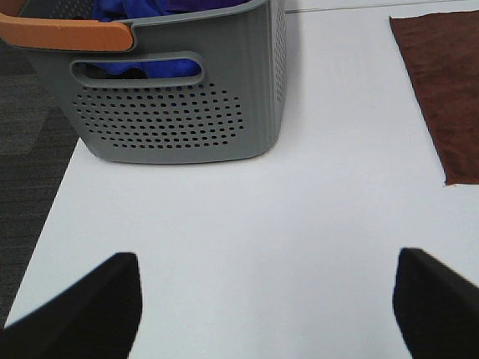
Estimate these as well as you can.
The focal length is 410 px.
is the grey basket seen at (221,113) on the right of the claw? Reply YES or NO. NO.
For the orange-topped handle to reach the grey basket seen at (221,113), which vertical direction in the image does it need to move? Down.
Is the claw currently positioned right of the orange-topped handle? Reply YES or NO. YES.
